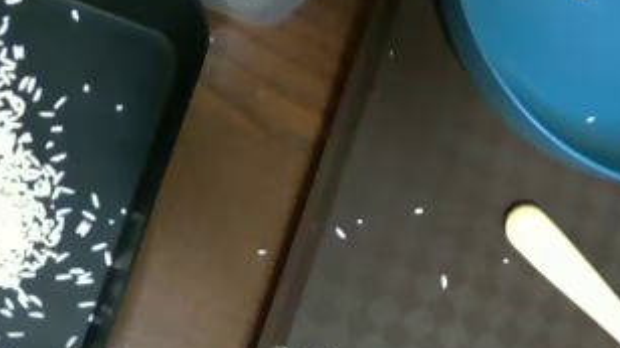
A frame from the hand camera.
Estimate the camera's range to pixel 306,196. 29.8 cm.
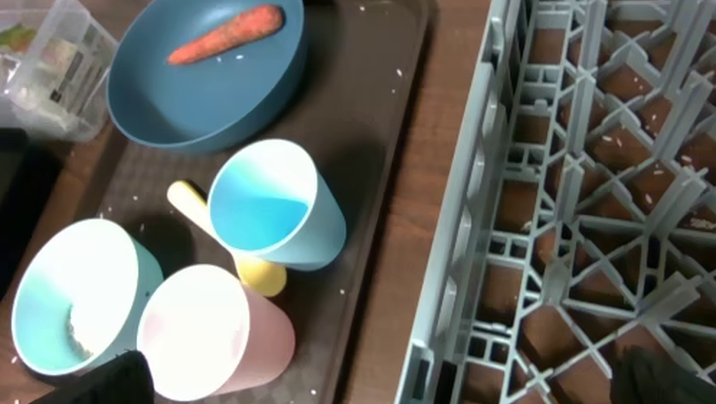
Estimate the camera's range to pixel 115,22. 56.2 cm.
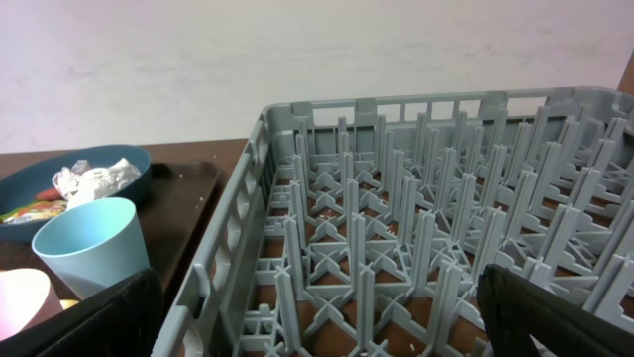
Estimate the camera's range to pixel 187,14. 50.8 cm.
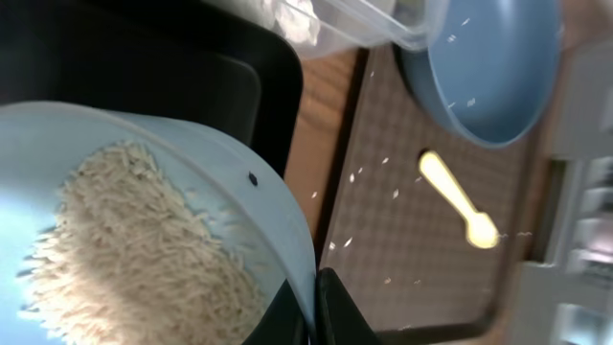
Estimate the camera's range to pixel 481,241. 35.5 cm.
